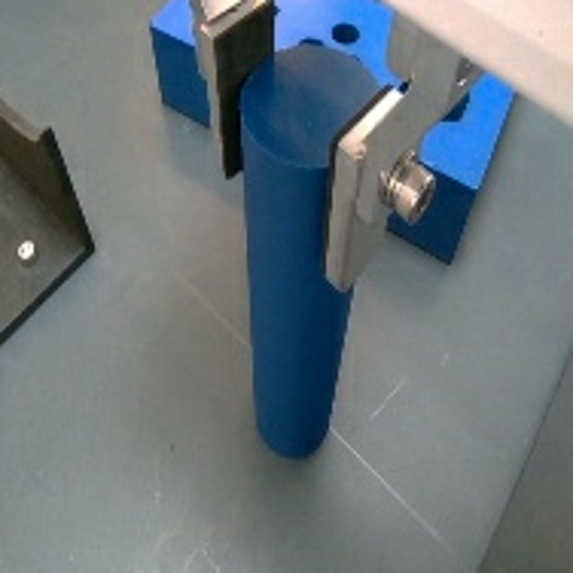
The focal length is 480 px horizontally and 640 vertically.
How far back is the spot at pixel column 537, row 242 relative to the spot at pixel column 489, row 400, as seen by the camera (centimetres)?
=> 4.9
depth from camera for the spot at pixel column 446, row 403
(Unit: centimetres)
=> 25.6
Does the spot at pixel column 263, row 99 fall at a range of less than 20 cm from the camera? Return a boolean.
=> true
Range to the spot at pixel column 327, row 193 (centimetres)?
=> 12.6
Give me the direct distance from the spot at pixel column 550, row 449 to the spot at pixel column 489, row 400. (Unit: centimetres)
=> 3.5
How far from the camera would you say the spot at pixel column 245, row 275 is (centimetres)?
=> 29.1
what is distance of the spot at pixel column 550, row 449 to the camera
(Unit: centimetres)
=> 23.0
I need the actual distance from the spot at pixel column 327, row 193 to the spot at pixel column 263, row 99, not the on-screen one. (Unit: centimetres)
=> 2.8
